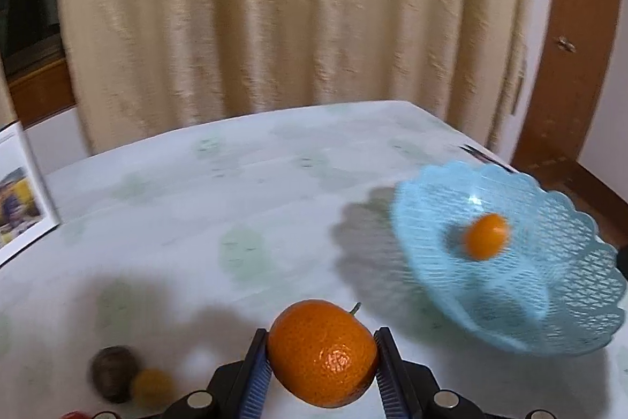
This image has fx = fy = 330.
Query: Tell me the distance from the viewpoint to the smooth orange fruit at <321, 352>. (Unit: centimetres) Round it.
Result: 10 centimetres
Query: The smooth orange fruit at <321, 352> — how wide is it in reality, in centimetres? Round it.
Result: 4 centimetres
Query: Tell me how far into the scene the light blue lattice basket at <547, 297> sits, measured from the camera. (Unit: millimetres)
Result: 245 millimetres
